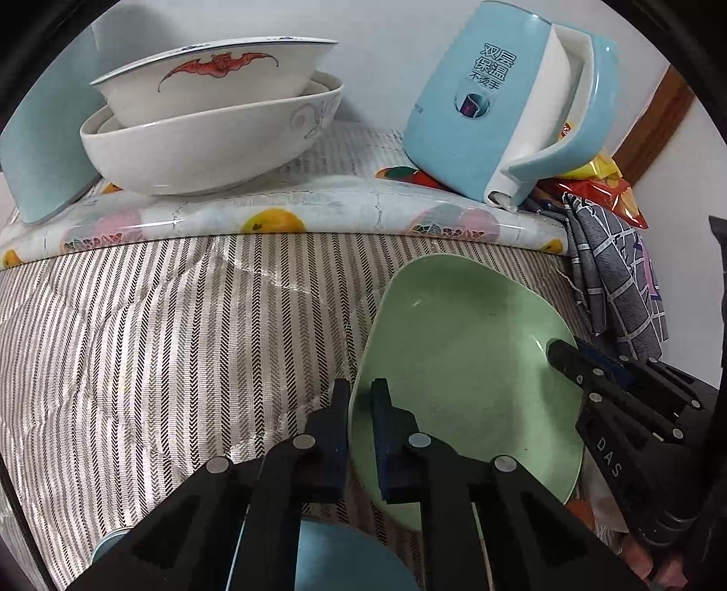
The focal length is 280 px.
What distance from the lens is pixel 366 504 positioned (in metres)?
0.106

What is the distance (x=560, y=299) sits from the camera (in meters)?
0.209

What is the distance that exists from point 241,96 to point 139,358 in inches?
5.68

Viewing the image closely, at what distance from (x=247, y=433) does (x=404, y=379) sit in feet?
0.265

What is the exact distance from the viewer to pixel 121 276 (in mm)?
123

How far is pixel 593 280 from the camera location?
0.192 meters

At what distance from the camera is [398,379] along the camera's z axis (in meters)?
0.138

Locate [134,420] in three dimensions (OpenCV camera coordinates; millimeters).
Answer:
(-108, 50, 95)

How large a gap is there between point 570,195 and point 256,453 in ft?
1.059

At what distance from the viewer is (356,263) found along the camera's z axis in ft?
0.543

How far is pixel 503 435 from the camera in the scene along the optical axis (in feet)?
0.449

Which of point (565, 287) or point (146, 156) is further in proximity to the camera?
point (565, 287)

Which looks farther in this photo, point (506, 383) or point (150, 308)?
point (506, 383)

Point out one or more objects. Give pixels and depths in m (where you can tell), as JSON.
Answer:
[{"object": "square green plate", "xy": [463, 363], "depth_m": 0.150}, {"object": "light-blue kettle", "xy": [508, 104], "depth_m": 0.141}, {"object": "blue plate", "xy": [345, 558]}, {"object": "rolled fruit-print oilcloth", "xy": [273, 218], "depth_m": 0.146}, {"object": "blue thermos", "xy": [41, 137]}]

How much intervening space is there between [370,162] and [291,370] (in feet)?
0.635

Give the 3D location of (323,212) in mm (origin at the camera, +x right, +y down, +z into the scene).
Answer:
(-21, -60, 153)

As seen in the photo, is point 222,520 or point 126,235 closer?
point 222,520

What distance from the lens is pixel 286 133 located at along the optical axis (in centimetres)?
12.0
